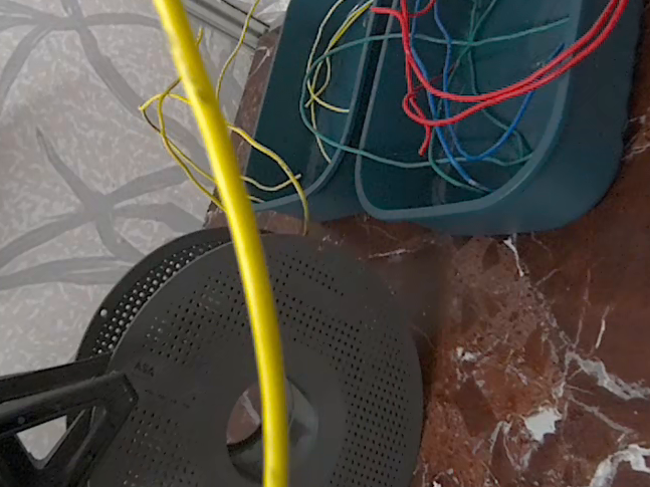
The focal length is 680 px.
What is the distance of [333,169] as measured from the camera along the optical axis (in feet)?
1.603

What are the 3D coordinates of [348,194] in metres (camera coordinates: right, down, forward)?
(0.014, -0.036, 0.516)

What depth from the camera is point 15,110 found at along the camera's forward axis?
30.92 inches

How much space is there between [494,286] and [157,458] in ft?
0.703

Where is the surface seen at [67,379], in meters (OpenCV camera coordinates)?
(-0.126, 0.060, 0.325)

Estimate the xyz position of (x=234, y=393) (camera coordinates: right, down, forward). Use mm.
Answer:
(-49, 72, 361)

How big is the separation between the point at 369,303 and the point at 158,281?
125mm

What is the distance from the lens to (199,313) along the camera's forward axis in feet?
1.141

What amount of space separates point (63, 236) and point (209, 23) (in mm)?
332

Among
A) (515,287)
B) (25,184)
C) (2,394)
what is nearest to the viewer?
(2,394)

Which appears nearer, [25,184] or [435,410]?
[435,410]

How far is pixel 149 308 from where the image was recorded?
0.335 metres

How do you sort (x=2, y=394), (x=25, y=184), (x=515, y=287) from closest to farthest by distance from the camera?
(x=2, y=394)
(x=515, y=287)
(x=25, y=184)

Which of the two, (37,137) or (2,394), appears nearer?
(2,394)

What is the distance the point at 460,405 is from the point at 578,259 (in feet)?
0.343

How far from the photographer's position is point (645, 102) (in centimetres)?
37.1

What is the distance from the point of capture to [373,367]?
1.339 feet

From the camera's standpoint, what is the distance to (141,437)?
0.339 m

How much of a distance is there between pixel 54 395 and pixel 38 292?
1.862 feet

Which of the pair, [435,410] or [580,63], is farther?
[435,410]

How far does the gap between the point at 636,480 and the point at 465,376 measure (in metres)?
0.115

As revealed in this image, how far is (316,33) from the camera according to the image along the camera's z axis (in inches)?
25.90

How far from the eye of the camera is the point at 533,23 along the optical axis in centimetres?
45.3
